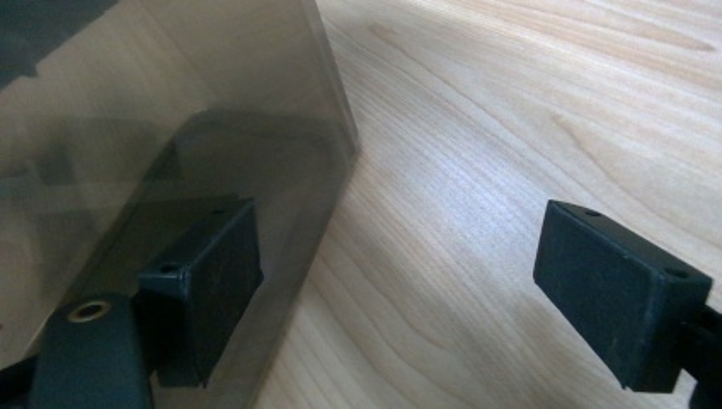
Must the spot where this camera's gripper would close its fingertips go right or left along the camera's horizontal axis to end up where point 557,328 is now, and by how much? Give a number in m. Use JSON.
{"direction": "right", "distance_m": 0.052}

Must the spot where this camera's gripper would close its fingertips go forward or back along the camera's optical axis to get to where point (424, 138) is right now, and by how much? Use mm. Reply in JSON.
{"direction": "forward", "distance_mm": 50}

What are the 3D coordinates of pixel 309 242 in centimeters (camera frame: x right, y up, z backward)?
(-2.1, -1.6, -15.5)

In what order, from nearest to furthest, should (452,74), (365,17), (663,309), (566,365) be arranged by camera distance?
(663,309), (566,365), (452,74), (365,17)

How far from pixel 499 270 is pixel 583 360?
35 mm

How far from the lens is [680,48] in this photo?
145mm

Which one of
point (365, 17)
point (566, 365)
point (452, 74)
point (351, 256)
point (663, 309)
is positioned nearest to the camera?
point (663, 309)

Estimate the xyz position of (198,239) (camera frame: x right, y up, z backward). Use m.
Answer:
(-0.034, -0.007, -0.076)

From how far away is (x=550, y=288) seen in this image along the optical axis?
0.310 ft

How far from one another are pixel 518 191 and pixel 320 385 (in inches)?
3.91

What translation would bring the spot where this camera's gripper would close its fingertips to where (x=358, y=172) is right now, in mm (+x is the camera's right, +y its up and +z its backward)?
(-10, 20, -52)

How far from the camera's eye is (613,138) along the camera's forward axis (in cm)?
13.6

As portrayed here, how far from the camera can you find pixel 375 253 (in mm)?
144

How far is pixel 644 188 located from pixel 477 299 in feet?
0.224

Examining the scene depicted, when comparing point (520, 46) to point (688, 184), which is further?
point (520, 46)

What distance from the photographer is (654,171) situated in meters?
0.126

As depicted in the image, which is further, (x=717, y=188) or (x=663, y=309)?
(x=717, y=188)

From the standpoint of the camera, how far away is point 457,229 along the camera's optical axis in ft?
0.453

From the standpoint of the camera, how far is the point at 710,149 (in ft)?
0.407

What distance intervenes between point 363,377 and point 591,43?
0.165 meters

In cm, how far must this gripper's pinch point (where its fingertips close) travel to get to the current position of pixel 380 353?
4.6

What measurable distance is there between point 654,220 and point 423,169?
0.080 metres

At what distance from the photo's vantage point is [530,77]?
0.528 feet

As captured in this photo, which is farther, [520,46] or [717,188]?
[520,46]

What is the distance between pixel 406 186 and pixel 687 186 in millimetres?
94

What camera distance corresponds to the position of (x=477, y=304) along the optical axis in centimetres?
12.4

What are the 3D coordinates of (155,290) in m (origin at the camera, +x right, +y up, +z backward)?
(-0.035, -0.015, -0.064)
